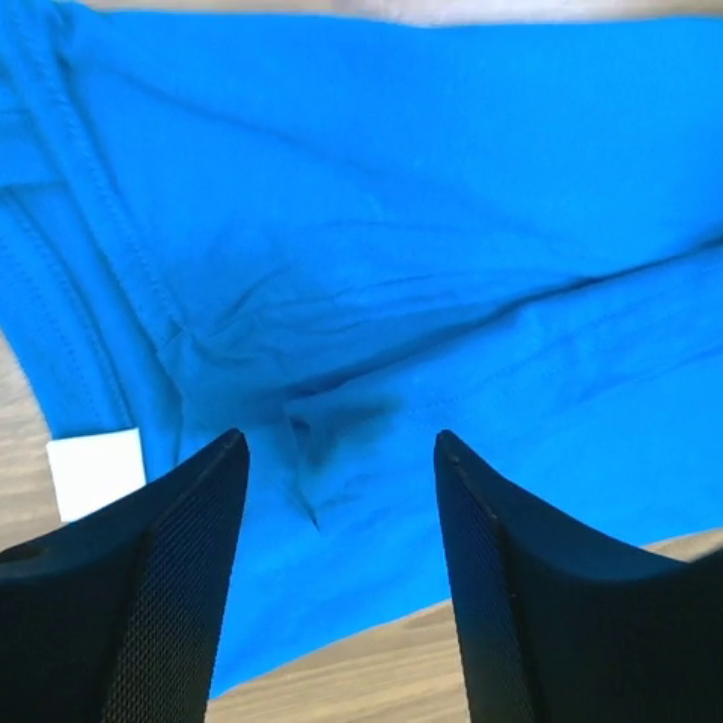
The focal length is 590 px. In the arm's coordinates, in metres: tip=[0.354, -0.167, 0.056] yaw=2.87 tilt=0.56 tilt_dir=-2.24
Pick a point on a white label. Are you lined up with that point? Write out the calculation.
White label: pixel (98, 467)
Going straight down, the gripper lands at: (323, 410)
Error right in the picture ≈ -0.065 m
Error up in the picture ≈ -0.017 m
Picture right, in the arm's axes = (cos(yaw), sin(yaw)) = (cos(2.87), sin(2.87)) = (-0.963, 0.268)
Picture up, in the arm's axes = (-sin(yaw), cos(yaw)) = (-0.268, -0.963)
Move = error right · picture right + error up · picture up = -0.065 · (-0.963, 0.268) + (-0.017) · (-0.268, -0.963) = (0.067, -0.001) m
Target = tip + move = (0.354, -0.167) + (0.067, -0.001) = (0.421, -0.168) m
Distance to move = √(0.067² + (-0.001)²) = 0.067 m
Lined up (within 0.02 m)? 0.067 ≥ 0.02, so no
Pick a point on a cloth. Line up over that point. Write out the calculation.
Cloth: pixel (339, 240)
Going straight down, the gripper lands at: (323, 410)
Error right in the picture ≈ 0.007 m
Error up in the picture ≈ 0.046 m
Picture right, in the arm's axes = (cos(yaw), sin(yaw)) = (cos(2.87), sin(2.87)) = (-0.963, 0.268)
Picture up, in the arm's axes = (-sin(yaw), cos(yaw)) = (-0.268, -0.963)
Move = error right · picture right + error up · picture up = 0.007 · (-0.963, 0.268) + 0.046 · (-0.268, -0.963) = (-0.019, -0.042) m
Target = tip + move = (0.354, -0.167) + (-0.019, -0.042) = (0.335, -0.209) m
Distance to move = √((-0.019)² + (-0.042)²) = 0.046 m
Lined up already (within 0.02 m)? 0.046 ≥ 0.02, so no
